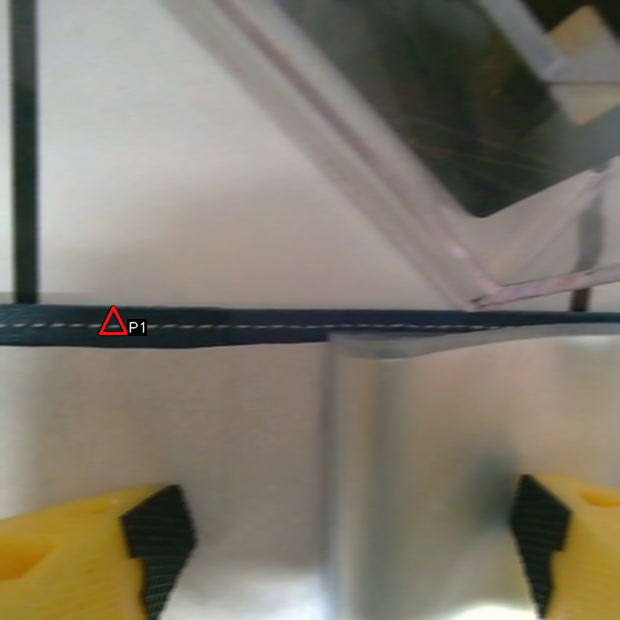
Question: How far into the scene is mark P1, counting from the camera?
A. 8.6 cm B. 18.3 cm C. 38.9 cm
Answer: A

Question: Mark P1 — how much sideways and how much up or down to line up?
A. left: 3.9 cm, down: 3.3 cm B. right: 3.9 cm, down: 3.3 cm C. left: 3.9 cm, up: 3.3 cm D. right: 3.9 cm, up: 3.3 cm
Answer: C

